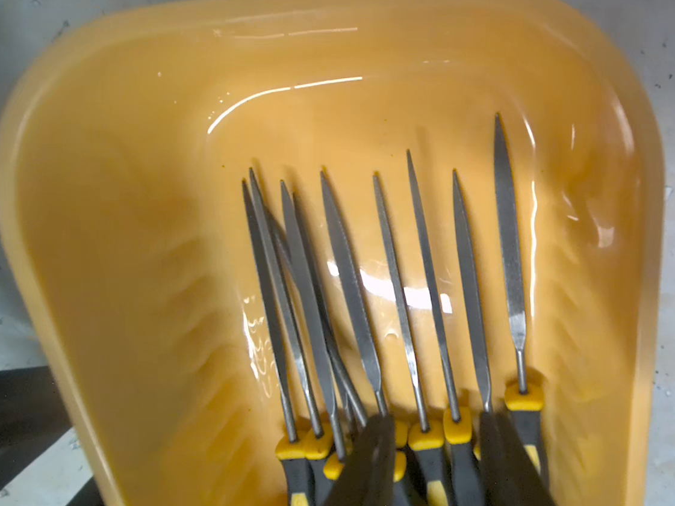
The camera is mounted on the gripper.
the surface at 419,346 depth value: 0.181 m.
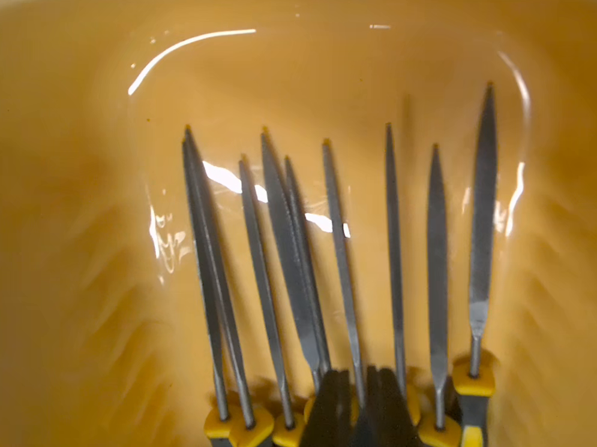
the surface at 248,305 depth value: 0.164 m.
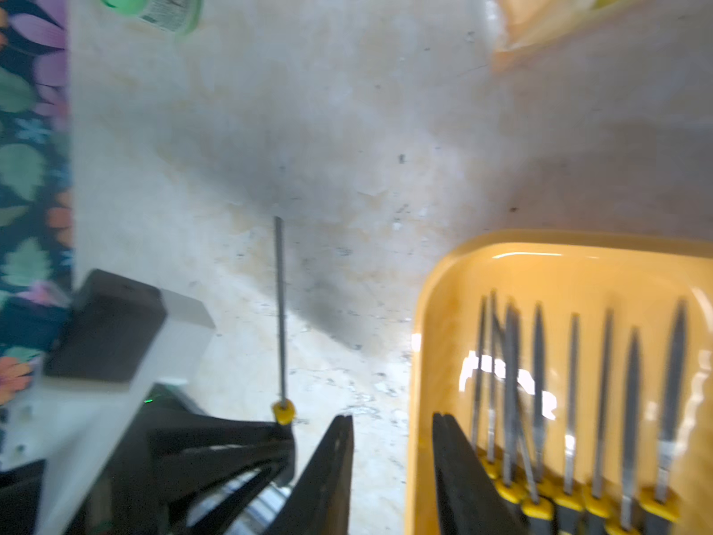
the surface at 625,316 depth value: 0.162 m.
